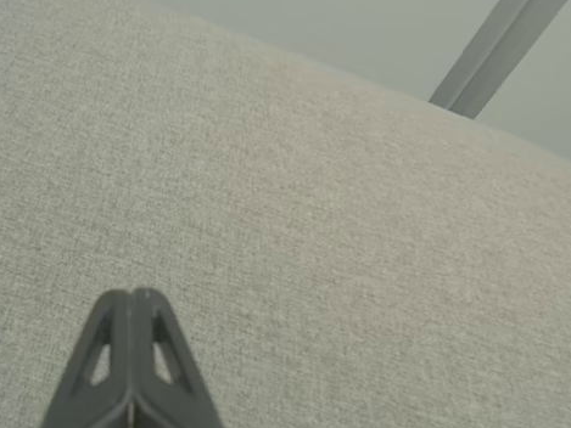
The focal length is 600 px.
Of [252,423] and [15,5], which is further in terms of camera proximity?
[15,5]

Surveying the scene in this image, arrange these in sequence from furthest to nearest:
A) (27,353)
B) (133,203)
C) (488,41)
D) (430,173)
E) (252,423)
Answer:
1. (488,41)
2. (430,173)
3. (133,203)
4. (252,423)
5. (27,353)

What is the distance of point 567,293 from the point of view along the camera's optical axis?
321 mm

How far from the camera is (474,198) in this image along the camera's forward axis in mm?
360

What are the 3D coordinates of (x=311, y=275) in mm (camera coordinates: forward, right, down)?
(246, 10, 24)

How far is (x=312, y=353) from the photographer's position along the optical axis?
216 mm

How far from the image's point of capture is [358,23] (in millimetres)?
764

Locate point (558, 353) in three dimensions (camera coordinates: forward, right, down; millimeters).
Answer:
(280, 111, 59)

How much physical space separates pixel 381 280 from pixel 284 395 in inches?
3.27

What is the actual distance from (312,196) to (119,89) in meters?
0.11

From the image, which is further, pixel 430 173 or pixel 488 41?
pixel 488 41

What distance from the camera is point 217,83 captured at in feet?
1.12

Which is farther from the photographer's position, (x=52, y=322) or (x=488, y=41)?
(x=488, y=41)

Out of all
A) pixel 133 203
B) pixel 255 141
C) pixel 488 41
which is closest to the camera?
pixel 133 203

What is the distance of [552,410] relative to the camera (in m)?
0.25

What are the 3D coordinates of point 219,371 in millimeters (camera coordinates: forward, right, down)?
(191, -20, 51)

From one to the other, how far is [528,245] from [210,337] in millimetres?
204

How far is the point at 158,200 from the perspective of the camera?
0.785 ft

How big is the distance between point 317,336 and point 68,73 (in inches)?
6.88

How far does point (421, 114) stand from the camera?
445mm

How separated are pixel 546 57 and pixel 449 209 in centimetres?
56.4

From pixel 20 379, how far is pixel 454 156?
31.0 centimetres

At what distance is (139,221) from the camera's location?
224mm
